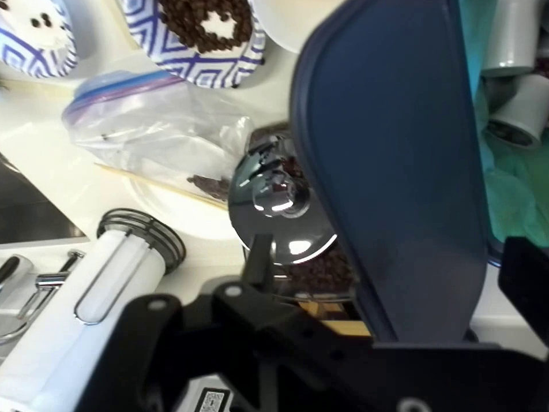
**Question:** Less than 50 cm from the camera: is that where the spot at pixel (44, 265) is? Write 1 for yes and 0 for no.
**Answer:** 0

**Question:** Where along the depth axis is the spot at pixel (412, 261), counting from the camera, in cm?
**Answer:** 20.1 cm

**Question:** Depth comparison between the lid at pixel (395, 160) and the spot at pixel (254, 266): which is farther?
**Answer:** The lid at pixel (395, 160)

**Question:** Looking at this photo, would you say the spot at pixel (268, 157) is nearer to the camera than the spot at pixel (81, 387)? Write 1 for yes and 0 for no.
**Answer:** 1

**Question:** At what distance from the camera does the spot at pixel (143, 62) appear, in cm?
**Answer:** 52.2 cm

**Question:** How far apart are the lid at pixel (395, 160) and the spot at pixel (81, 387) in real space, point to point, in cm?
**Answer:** 61.3 cm

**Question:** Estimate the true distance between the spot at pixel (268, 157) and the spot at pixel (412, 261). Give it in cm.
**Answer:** 22.9 cm

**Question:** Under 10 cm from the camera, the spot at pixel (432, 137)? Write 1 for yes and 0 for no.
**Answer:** 0

